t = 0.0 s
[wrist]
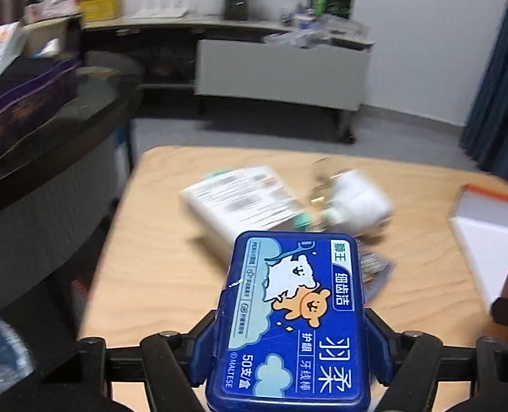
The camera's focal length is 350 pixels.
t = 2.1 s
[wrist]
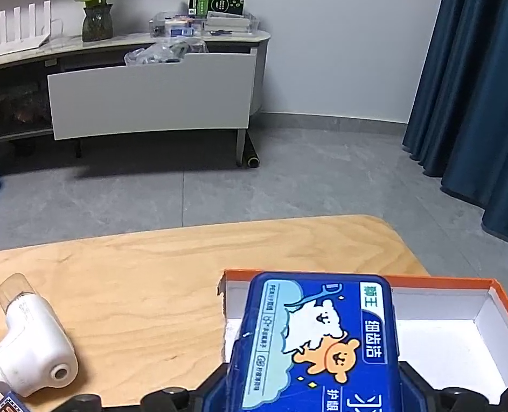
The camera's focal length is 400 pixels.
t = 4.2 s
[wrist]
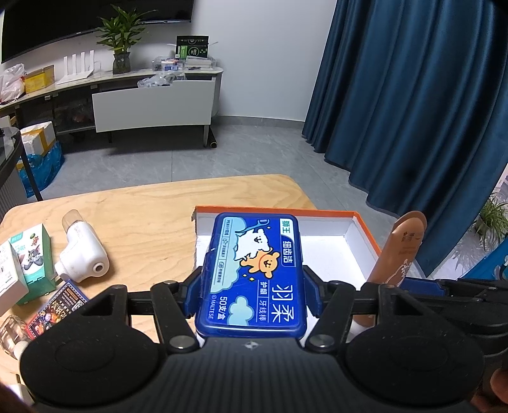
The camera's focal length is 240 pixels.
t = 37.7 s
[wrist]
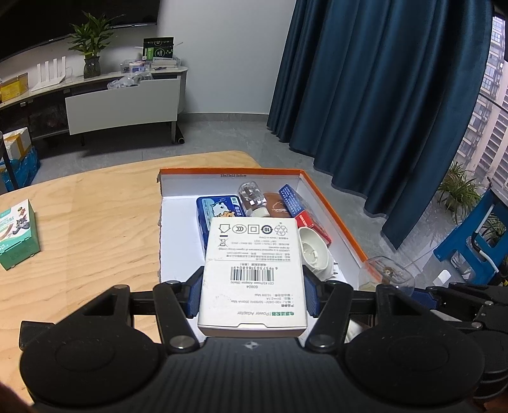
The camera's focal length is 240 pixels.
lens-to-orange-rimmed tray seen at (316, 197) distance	13.7 inches
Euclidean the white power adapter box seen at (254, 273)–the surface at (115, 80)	50.4 inches
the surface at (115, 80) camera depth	35.9 inches
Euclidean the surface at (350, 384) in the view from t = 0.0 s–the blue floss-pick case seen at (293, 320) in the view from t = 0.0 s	1.3 inches
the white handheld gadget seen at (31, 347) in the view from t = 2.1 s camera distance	8.6 inches
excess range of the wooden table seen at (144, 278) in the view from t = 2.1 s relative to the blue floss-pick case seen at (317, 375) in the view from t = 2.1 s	8.9 inches
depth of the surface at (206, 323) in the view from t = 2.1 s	11.9 inches
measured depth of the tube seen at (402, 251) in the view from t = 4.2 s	6.2 inches
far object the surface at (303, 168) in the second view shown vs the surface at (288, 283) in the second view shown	the surface at (303, 168) in the second view shown
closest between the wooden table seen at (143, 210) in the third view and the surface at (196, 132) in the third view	the wooden table seen at (143, 210) in the third view
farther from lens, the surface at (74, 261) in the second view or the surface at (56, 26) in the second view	the surface at (56, 26) in the second view
